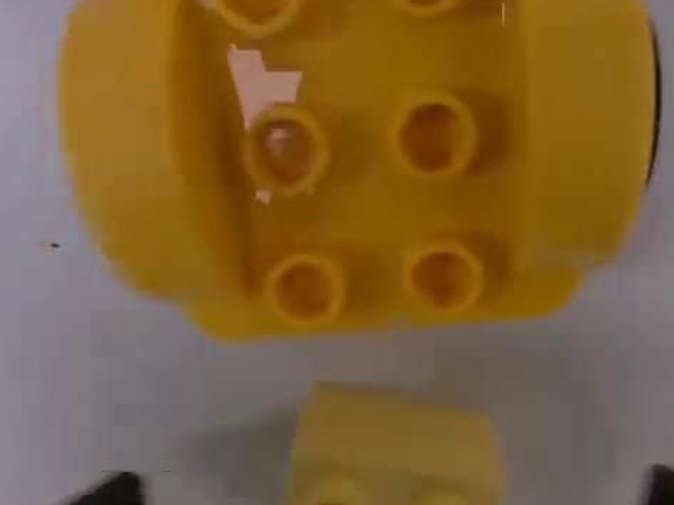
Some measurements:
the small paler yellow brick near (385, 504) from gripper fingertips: 1.3 centimetres
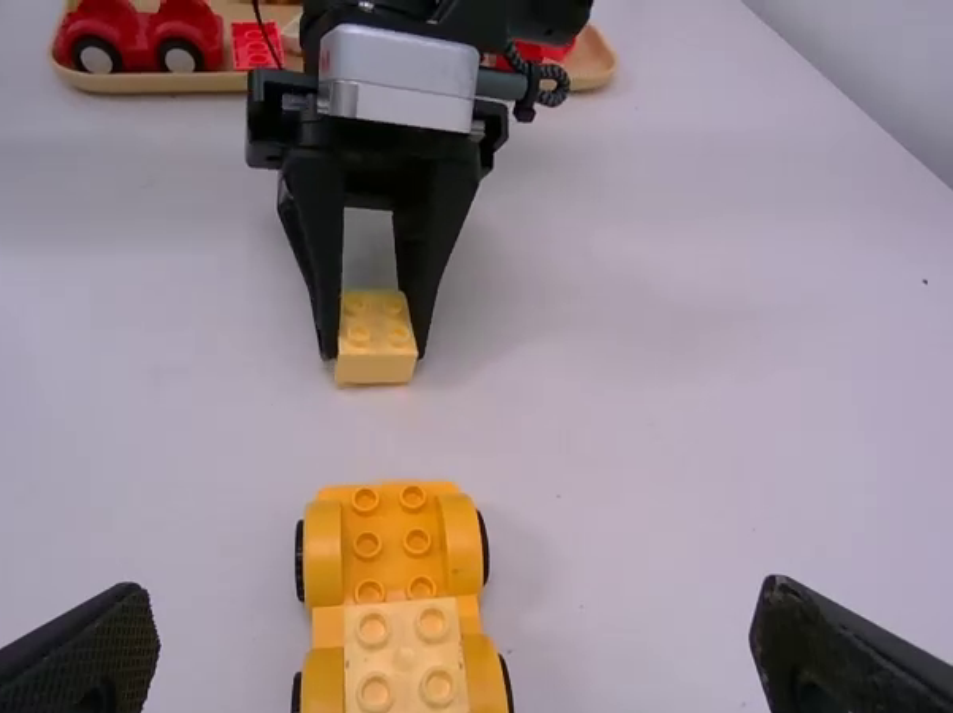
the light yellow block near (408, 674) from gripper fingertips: 7.9 centimetres
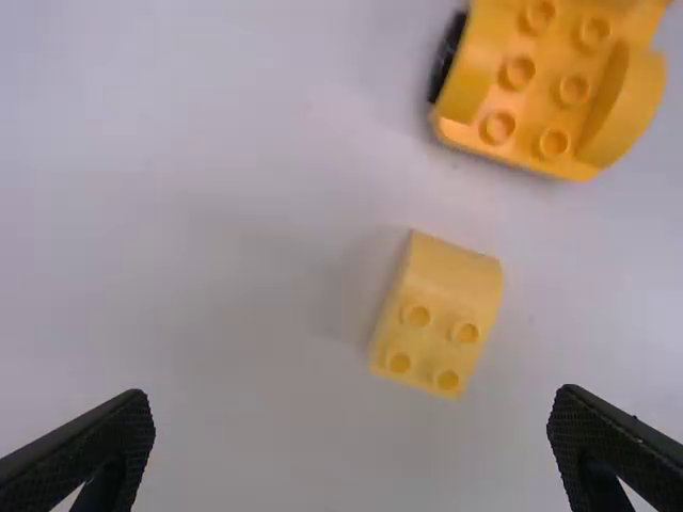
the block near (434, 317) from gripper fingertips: 5.2 centimetres
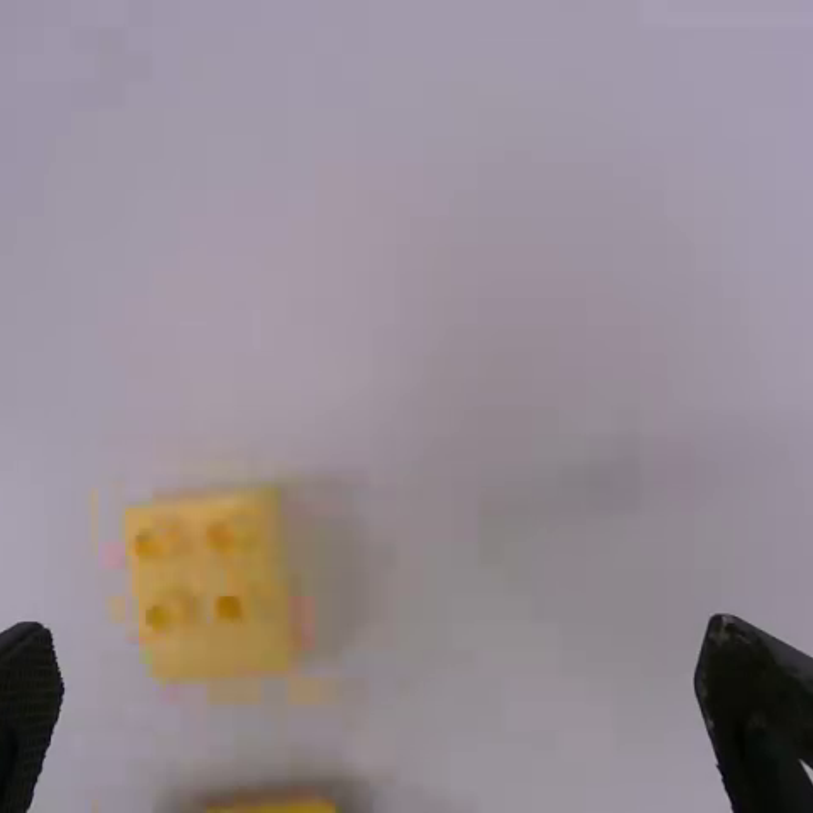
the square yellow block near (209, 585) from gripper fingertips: 5.6 centimetres
